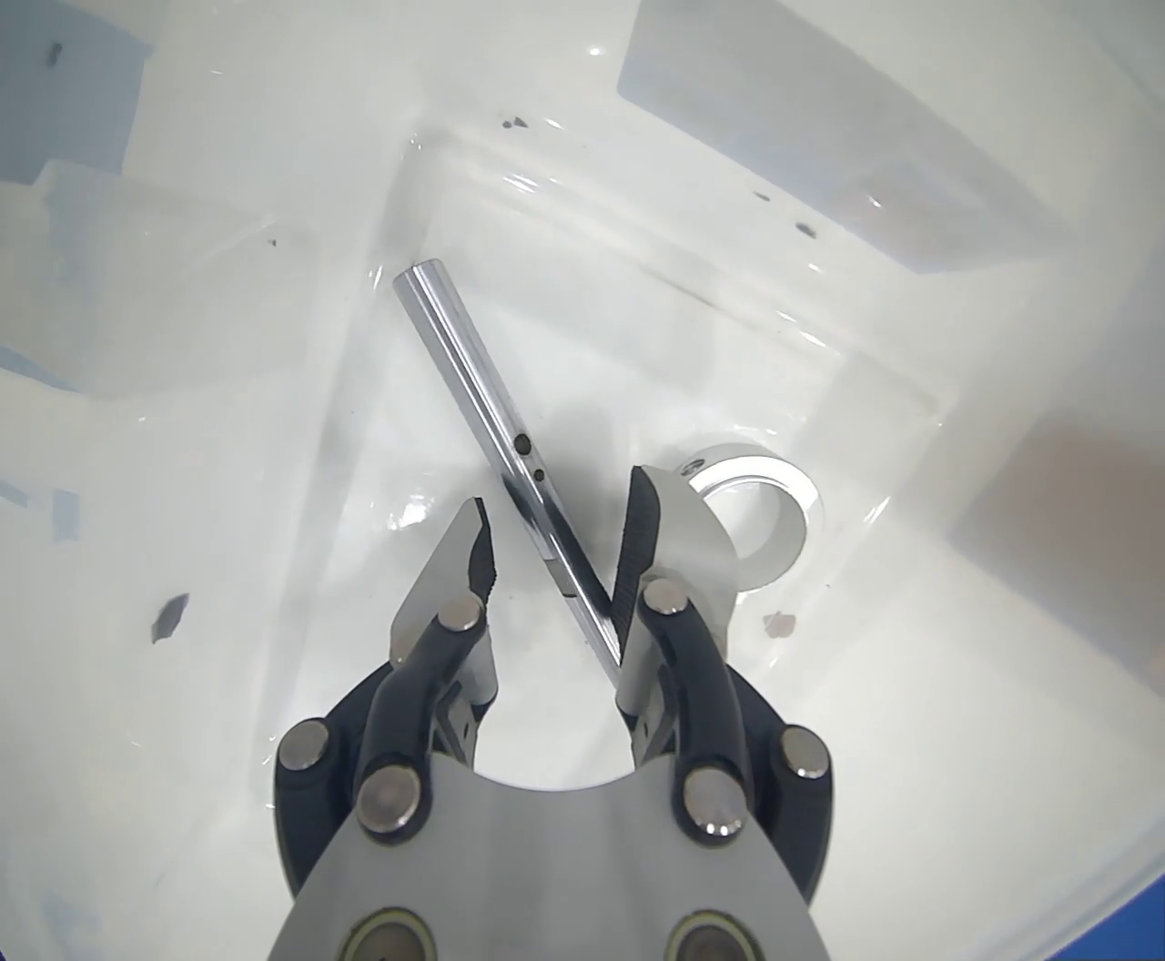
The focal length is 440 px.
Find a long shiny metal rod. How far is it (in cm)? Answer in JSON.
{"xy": [426, 291], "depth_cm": 11.1}
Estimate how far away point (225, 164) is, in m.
0.102
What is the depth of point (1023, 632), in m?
0.166
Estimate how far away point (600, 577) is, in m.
0.152
